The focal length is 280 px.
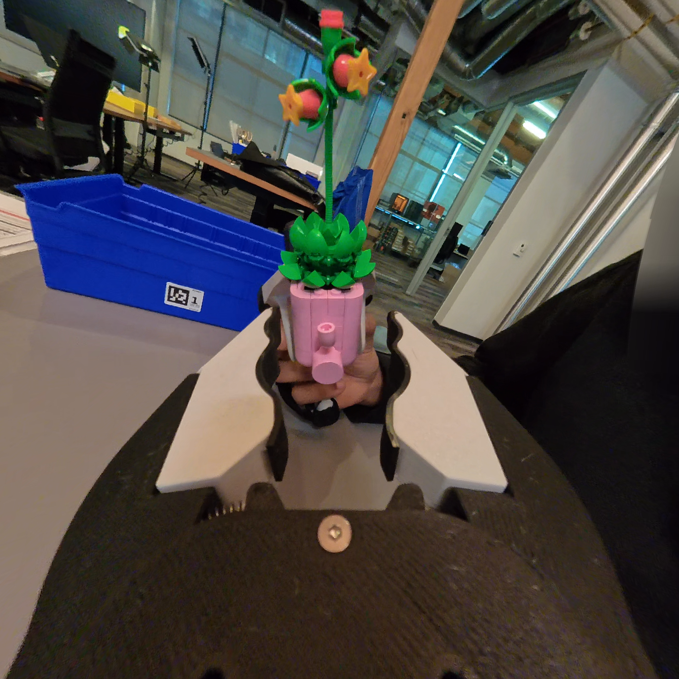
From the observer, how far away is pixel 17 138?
141.1 centimetres

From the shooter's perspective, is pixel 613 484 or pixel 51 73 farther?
pixel 51 73

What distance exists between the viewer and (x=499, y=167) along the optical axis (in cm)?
440.9

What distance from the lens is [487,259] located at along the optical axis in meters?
2.83

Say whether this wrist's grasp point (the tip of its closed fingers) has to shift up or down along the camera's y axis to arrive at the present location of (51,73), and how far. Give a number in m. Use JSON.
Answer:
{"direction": "up", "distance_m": 2.127}

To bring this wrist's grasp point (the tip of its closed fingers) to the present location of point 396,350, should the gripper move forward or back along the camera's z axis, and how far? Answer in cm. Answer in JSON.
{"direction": "back", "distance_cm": 4.8}

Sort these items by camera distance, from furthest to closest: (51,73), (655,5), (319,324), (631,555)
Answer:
(51,73), (655,5), (631,555), (319,324)

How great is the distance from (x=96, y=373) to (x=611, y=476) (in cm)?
41.8

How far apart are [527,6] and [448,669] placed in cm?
405.1

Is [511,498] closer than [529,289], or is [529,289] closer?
[511,498]

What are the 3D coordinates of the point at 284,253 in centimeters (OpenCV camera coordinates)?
(-2.8, -4.5, 14.7)

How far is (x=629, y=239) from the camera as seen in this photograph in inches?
95.53

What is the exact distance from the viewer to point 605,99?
7.409 ft

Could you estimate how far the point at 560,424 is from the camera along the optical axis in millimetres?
252

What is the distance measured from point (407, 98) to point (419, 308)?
2.13 m

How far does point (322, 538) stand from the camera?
0.164 feet

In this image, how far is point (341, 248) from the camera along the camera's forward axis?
0.13 metres

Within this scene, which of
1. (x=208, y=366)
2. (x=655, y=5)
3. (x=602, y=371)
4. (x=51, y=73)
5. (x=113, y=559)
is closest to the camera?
(x=113, y=559)

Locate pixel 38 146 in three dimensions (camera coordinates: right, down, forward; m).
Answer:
(-1.549, -0.992, 1.467)

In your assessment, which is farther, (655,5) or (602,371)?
(655,5)

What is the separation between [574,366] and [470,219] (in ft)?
18.20

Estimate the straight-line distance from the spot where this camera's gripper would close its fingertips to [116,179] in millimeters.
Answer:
470

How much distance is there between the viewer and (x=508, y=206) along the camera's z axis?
8.835 feet

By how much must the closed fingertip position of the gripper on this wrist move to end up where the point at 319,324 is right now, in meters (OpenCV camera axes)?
(-0.010, 0.007, -0.012)

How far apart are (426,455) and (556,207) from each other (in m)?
3.50

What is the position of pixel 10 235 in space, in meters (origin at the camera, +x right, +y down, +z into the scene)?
(-0.420, -0.133, 0.363)

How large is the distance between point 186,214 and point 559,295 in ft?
1.80
